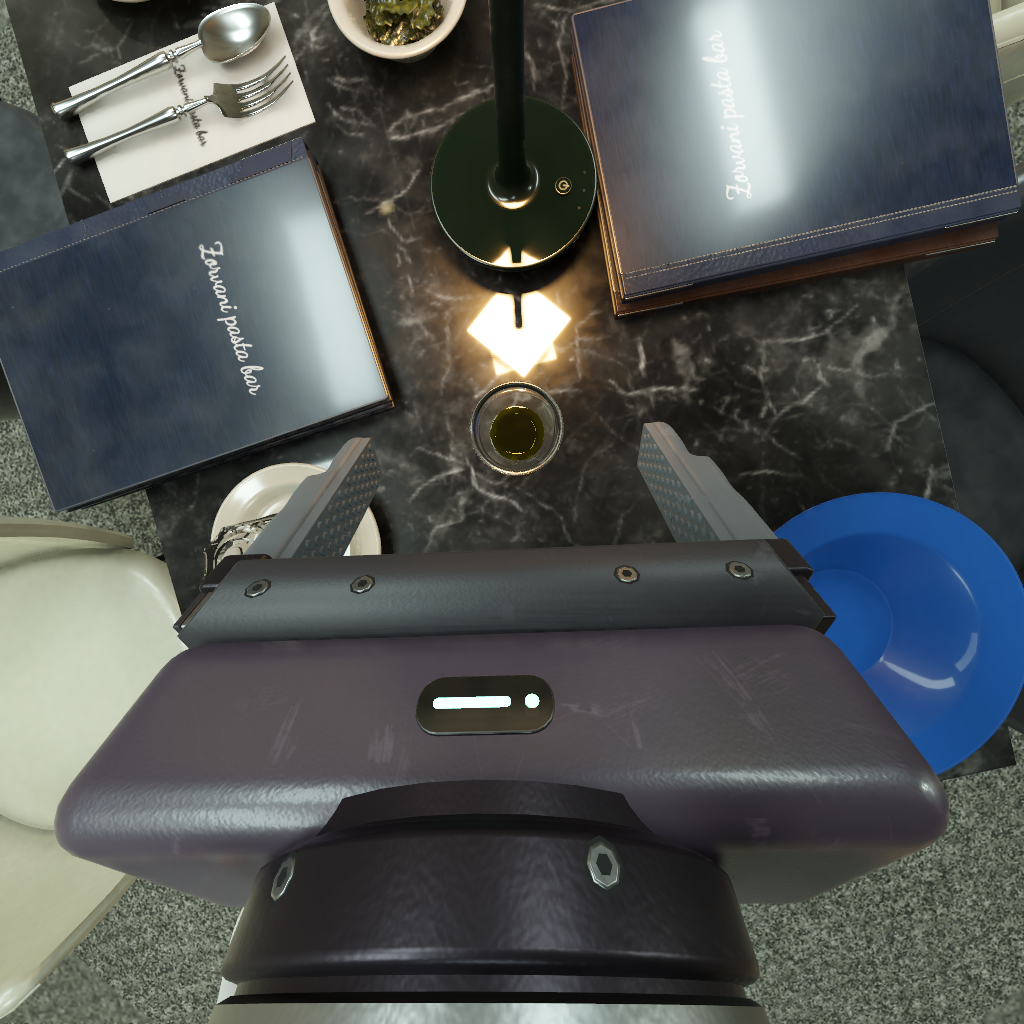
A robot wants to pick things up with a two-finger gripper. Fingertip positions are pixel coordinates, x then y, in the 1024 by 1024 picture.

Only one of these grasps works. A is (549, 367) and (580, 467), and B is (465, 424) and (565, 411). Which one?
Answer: B

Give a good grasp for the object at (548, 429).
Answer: [[466, 441], [567, 428]]

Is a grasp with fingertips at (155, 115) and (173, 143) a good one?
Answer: Yes

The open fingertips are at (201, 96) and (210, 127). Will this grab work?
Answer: Yes

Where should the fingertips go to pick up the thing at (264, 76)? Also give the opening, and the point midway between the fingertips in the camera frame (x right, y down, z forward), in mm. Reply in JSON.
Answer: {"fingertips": [[177, 94], [204, 143]], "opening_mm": 49, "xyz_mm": [-283, -346, 336]}

